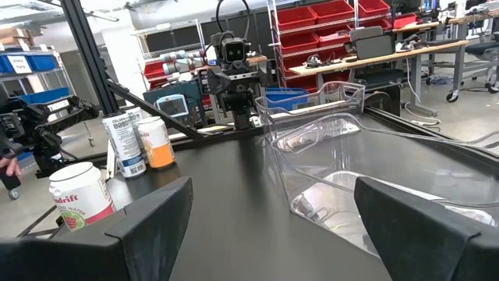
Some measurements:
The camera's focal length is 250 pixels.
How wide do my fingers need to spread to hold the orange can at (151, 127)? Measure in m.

roughly 0.060 m

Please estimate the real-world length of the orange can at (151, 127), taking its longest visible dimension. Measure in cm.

roughly 12.5 cm

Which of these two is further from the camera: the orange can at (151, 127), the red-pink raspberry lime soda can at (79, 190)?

the orange can

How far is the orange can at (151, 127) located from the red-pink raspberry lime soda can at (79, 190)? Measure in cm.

roughly 27.3 cm

